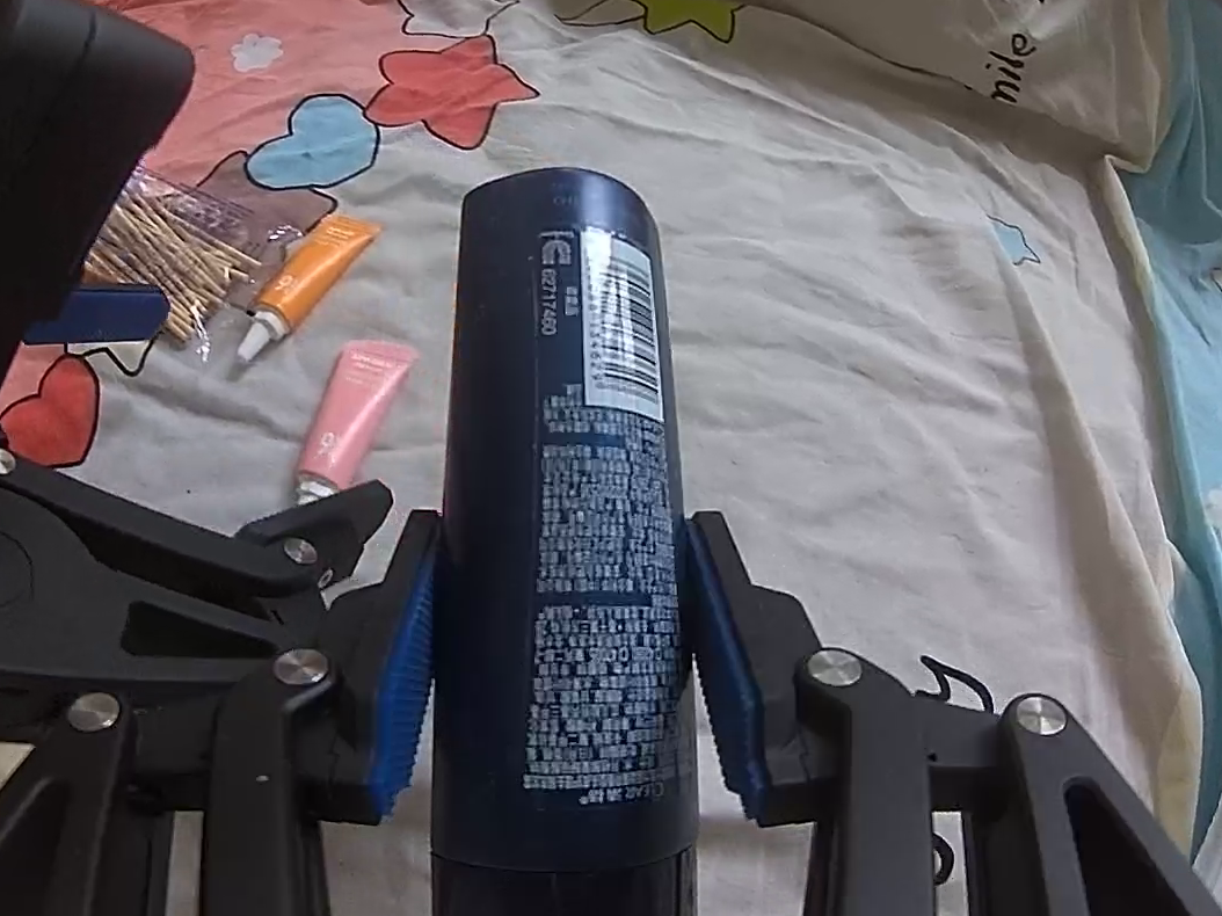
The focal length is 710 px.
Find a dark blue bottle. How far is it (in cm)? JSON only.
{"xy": [562, 559], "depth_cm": 9.6}
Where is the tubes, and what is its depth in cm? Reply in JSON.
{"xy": [354, 414], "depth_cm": 21.4}
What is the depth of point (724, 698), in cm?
8.3
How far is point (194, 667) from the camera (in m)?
0.09
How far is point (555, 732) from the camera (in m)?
0.08
